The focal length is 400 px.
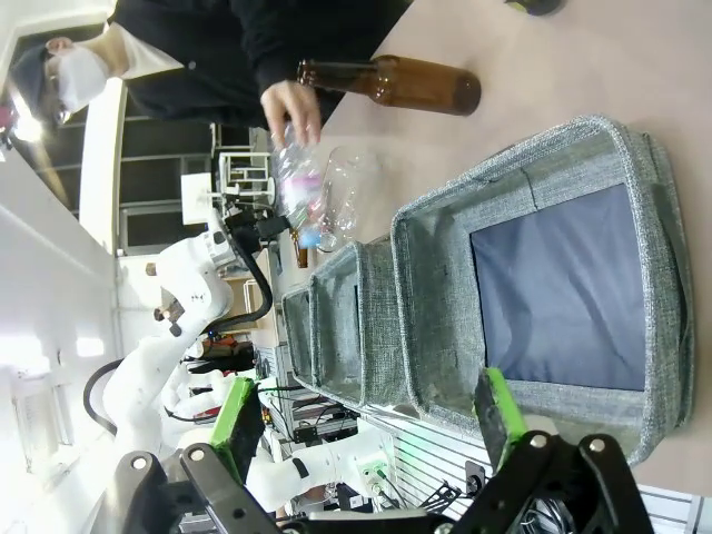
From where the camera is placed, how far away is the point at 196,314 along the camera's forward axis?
76.8 cm

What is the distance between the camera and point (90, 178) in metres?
5.010

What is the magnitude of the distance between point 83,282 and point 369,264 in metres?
4.531

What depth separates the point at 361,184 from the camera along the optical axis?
0.705m

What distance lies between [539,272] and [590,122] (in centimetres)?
17.2

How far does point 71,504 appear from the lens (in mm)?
2178

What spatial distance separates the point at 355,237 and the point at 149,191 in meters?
5.933

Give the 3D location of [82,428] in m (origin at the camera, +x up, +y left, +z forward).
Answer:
(-1.429, 2.561, 2.958)

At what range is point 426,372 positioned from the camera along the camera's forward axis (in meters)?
0.437

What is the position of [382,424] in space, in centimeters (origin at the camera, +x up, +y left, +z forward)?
(-40.4, -6.8, 104.5)

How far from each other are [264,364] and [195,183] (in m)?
3.418

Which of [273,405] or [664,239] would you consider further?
[273,405]

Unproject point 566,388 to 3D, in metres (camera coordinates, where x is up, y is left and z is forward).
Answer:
(-0.101, -0.187, 0.318)

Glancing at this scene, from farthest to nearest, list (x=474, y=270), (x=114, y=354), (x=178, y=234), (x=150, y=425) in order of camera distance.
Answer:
(x=178, y=234) → (x=114, y=354) → (x=150, y=425) → (x=474, y=270)

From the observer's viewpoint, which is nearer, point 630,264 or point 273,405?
point 630,264

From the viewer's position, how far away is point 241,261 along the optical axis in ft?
2.618

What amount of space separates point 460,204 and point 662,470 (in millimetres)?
314

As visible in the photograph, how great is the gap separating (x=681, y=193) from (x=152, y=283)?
240.29 inches

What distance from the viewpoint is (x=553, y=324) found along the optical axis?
334mm

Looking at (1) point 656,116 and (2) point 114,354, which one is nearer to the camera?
(1) point 656,116

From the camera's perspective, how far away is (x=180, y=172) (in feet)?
18.906

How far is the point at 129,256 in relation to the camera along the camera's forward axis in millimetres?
5346

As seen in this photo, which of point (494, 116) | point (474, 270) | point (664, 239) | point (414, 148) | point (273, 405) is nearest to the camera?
point (664, 239)
